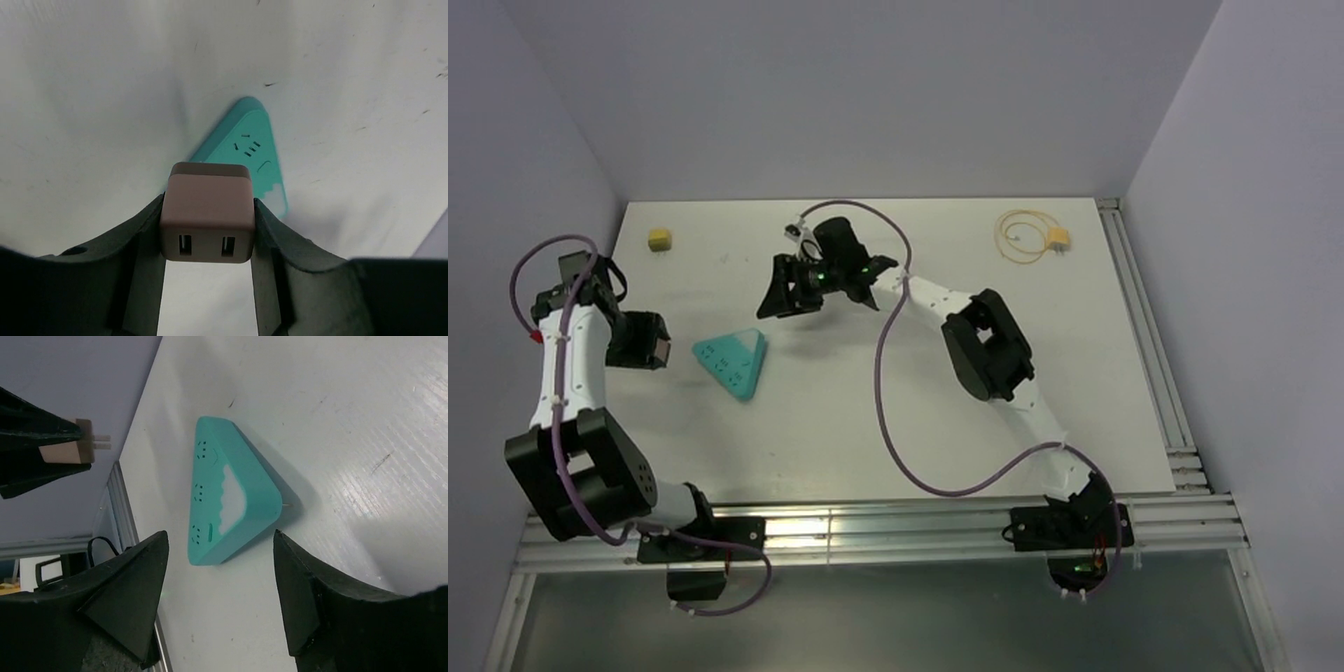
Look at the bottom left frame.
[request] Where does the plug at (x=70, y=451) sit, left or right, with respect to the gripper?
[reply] left
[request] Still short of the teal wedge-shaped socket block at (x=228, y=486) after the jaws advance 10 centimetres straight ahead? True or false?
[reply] false
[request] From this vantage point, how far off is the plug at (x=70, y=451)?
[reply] approx. 25.9 centimetres
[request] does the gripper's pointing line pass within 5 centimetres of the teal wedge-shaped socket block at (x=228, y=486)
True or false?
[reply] true
